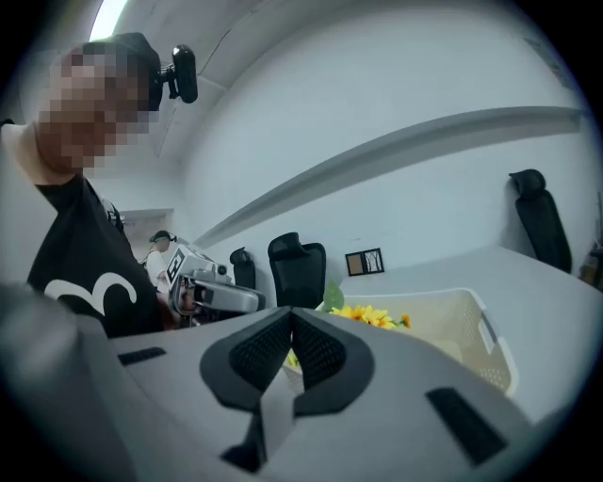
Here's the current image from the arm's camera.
farther-by the spot at pixel (x=246, y=224) vs the spot at pixel (x=298, y=225) (m) ... 0.328
the spot at pixel (x=382, y=156) range from camera (m) ... 0.714
depth at the spot at pixel (x=350, y=266) (m) ... 0.913
depth at the spot at pixel (x=231, y=176) (m) ... 1.242
lens-to-spot at pixel (x=211, y=238) distance (m) ... 1.904
range to the spot at pixel (x=231, y=135) (m) ... 1.183
point-to-point distance the spot at pixel (x=246, y=224)–the spot at pixel (x=382, y=156) (m) ... 1.316
